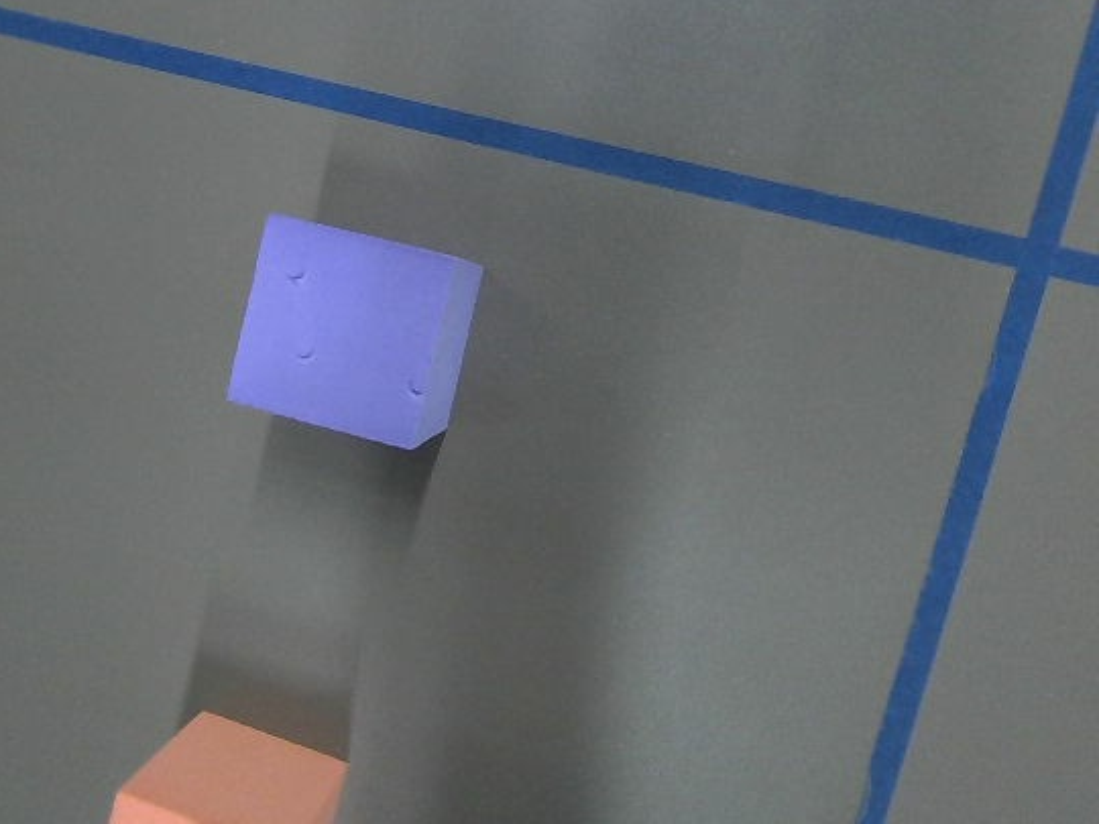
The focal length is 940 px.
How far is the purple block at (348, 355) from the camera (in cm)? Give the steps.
Physical size ≈ 6.0 cm
Opposite edges: (331, 430), (377, 238)
Size in the image = √((377 - 331)² + (430 - 238)²) = 197 px
Distance from the camera = focal length × physical size / size in the image = 940 × 6.0 / 197 = 28.6 cm
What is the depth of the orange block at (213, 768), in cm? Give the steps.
Physical size ≈ 7.4 cm
Opposite edges: (139, 768), (346, 768)
Size in the image = 346 - 139 = 207 px
Distance from the camera = focal length × physical size / size in the image = 940 × 7.4 / 207 = 33.6 cm
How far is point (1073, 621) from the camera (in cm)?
30.3
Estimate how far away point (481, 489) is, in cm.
33.8
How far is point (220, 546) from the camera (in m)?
0.357
